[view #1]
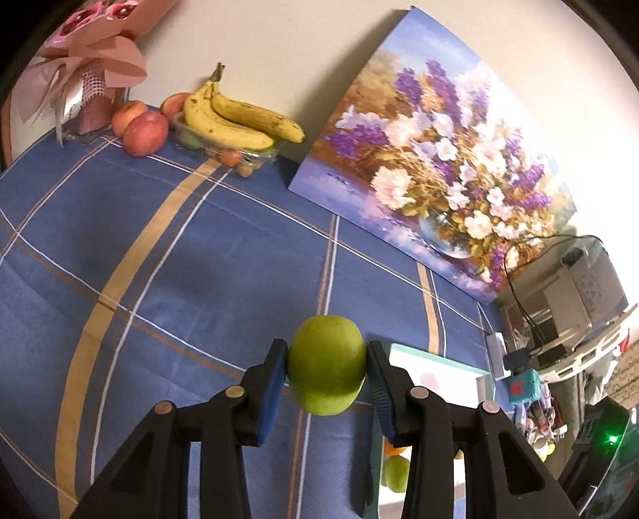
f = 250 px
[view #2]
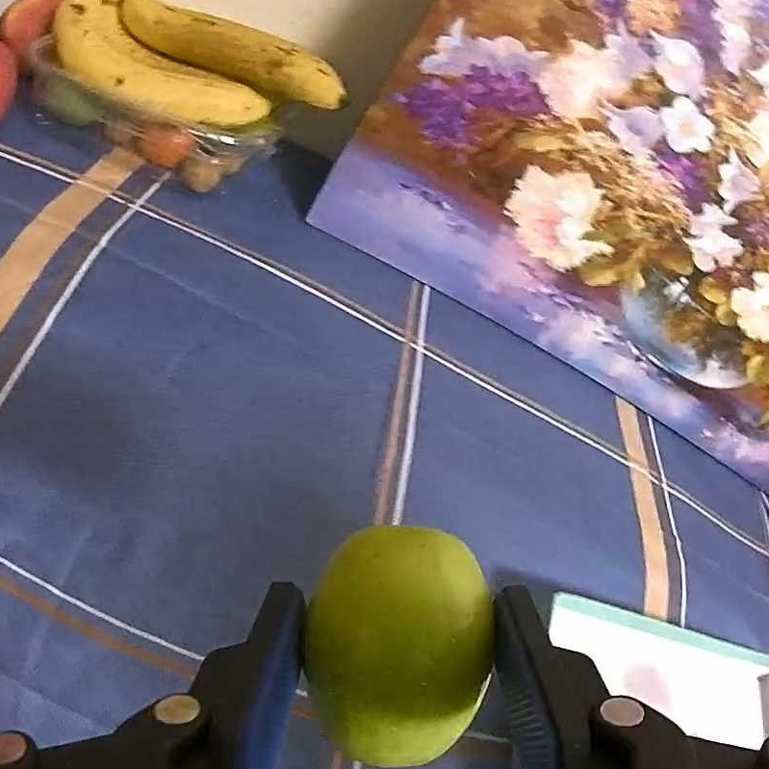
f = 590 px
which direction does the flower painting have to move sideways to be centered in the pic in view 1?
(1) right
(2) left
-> 2
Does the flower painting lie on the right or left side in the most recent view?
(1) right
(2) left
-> 1
